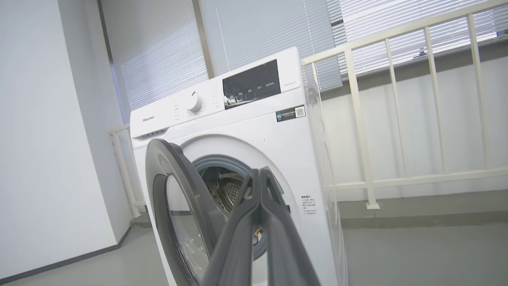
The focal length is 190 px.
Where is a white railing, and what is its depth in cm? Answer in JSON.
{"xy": [344, 49], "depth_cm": 92.5}
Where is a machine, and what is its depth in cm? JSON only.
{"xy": [237, 124], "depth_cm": 48.4}
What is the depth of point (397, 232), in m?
0.933
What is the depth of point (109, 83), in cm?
169.3
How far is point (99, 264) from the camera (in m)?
1.192
